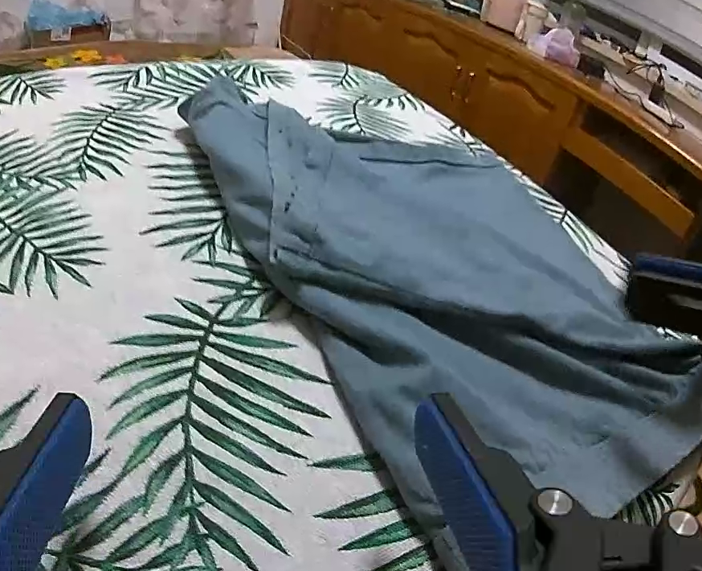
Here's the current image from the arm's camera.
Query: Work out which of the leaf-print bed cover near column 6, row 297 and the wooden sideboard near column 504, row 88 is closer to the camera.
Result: leaf-print bed cover
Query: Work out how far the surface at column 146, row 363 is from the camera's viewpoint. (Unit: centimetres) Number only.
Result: 16.0
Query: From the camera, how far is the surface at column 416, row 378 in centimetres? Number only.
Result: 18.1
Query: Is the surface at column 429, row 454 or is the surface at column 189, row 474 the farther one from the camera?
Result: surface at column 189, row 474
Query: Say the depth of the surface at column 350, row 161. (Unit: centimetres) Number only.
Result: 28.1
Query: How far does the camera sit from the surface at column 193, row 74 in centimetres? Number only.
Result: 36.6
